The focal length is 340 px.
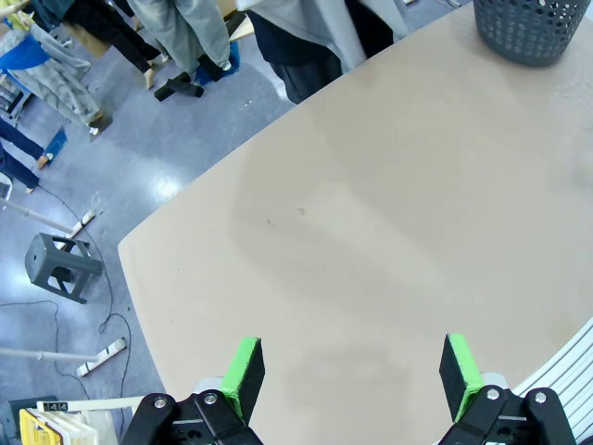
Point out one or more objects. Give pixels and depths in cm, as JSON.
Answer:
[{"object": "grey stool", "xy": [60, 268], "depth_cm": 173.7}]

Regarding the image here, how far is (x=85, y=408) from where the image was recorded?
1162 mm

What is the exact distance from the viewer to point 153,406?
0.270ft

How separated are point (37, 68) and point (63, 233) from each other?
1.236 metres

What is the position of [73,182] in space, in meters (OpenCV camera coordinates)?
(-1.772, -0.350, 2.260)

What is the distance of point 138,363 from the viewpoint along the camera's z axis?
5.184 ft

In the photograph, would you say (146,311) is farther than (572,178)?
Yes

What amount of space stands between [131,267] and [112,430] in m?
1.307

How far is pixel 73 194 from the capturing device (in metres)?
2.212

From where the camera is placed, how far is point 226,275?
0.544 meters

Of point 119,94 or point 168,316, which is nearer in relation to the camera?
point 168,316

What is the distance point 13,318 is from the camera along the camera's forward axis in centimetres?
217.4

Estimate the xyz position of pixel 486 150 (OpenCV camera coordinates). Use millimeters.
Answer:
(299, -118, 456)

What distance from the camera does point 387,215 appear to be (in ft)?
1.585

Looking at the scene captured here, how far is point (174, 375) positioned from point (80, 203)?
2.177 m

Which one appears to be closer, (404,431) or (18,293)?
(404,431)

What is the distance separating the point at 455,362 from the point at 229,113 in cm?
193.6

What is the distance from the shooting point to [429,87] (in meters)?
0.520
